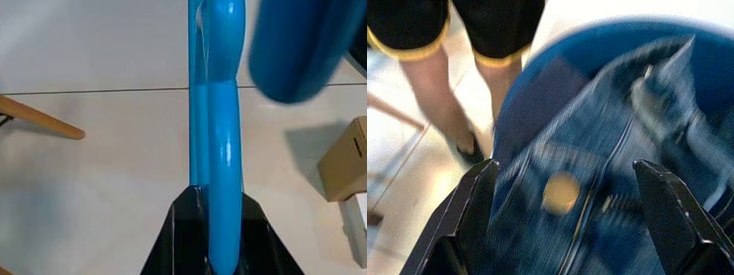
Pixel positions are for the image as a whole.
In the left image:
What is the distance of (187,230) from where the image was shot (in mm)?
79

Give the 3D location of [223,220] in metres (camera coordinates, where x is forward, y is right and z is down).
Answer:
(0.068, 0.007, 0.014)

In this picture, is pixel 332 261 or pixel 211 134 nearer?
pixel 211 134

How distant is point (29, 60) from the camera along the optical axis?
856mm

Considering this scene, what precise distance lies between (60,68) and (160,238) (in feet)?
2.723

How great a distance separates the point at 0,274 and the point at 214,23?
0.588m

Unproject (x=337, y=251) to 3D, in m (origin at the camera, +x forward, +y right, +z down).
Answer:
(0.719, 0.276, 0.205)

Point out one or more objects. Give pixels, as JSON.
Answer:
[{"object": "hanger", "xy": [215, 112]}]

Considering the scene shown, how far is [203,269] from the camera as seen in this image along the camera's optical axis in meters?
0.071

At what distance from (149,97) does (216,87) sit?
2.567 feet

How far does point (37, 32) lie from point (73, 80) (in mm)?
146

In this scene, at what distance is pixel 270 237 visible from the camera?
3.05 inches

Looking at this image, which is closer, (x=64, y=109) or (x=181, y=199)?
(x=181, y=199)

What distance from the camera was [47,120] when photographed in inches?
30.35

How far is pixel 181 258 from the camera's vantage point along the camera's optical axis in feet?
0.237

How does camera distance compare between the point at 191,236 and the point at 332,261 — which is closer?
the point at 191,236

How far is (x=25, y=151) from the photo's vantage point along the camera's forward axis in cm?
79.9

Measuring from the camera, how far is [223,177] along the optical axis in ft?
0.223
